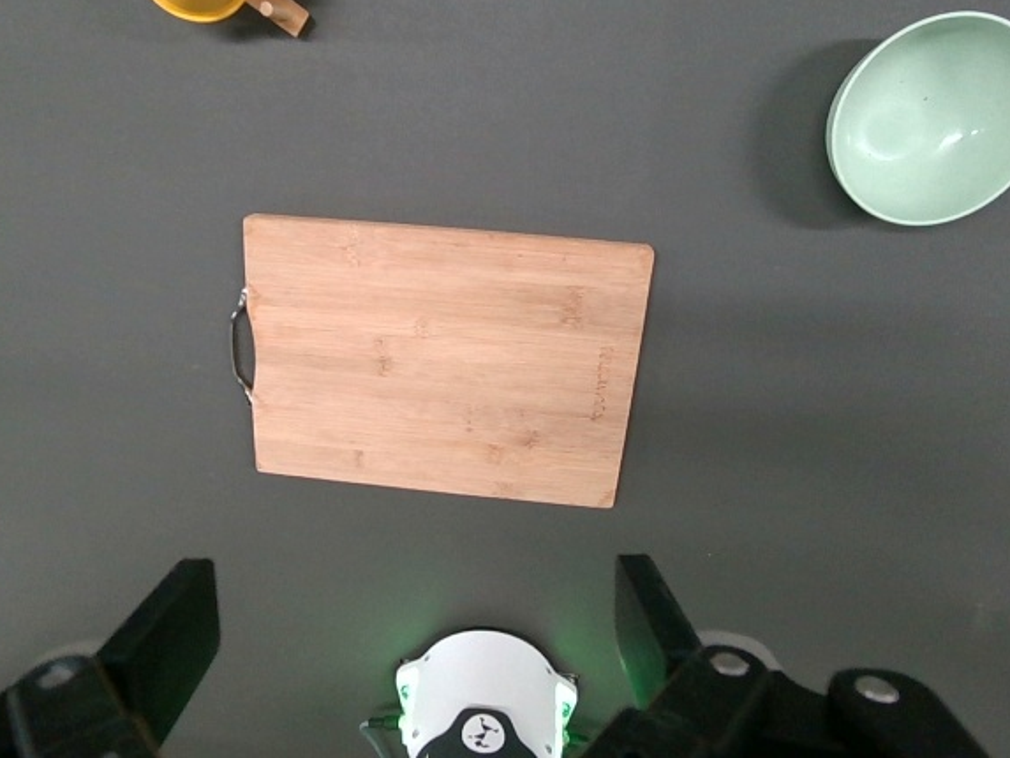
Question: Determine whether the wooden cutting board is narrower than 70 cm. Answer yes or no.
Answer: Yes.

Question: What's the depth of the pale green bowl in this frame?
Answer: About 49.0 cm.

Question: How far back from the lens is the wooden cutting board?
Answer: About 57.7 cm.

